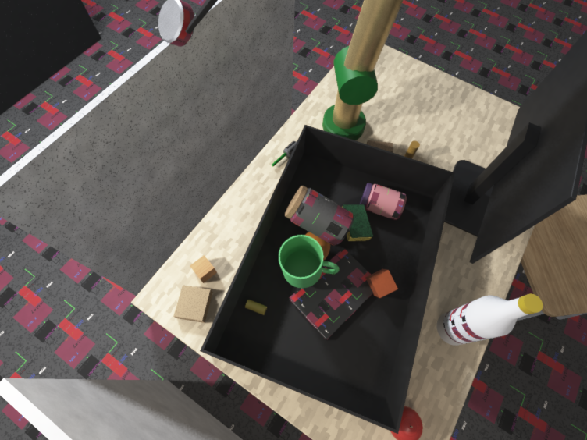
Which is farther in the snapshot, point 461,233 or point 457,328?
point 461,233

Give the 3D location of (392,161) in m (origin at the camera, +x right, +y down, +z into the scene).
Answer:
(0.259, -0.153, 0.927)

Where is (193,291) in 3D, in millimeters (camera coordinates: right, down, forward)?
(-233, 167, 836)

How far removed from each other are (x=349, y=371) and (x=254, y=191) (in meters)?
0.52

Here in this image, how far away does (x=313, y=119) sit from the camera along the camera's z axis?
3.585 feet

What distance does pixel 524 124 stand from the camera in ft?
2.83

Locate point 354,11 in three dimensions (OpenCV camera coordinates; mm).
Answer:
(438, -1491, 2521)

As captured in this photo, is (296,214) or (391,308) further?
(391,308)

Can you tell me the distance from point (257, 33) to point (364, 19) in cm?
60.4

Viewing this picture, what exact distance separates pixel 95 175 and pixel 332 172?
2.099 ft

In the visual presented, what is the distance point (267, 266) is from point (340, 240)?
0.21 metres

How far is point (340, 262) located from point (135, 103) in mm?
671

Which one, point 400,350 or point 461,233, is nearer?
point 400,350

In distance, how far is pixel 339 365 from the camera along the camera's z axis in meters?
0.80

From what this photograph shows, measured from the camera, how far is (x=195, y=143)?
1.26 meters

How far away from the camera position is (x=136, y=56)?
7.479 feet

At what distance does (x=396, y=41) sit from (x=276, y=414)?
235.1 cm

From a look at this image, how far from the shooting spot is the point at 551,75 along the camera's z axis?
2.764 feet

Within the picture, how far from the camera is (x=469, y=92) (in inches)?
45.55

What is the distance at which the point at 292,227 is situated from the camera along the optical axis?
938mm

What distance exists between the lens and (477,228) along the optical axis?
943 mm
